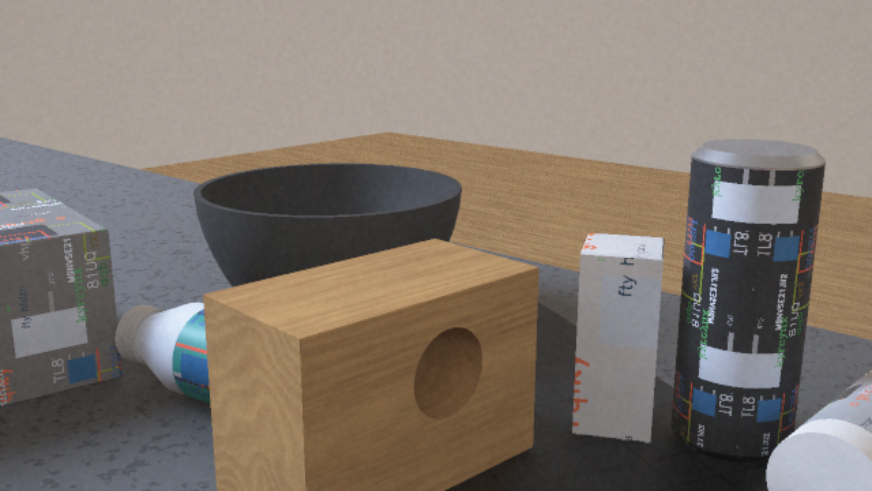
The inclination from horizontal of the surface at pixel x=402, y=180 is 83°.
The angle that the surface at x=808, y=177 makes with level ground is 90°.
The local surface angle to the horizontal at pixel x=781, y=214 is 90°.
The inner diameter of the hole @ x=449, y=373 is 1.5 inches.
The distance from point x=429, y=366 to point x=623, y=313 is 3.5 inches.
